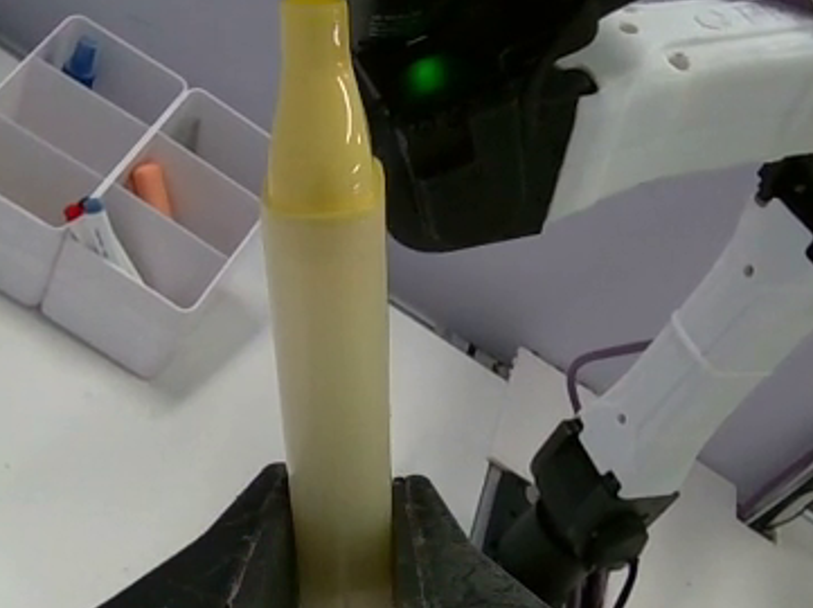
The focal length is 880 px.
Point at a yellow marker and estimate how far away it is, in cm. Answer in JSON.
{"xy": [323, 210], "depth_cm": 9.9}
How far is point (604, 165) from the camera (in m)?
0.303
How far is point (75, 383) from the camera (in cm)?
57.2
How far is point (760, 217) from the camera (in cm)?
44.0
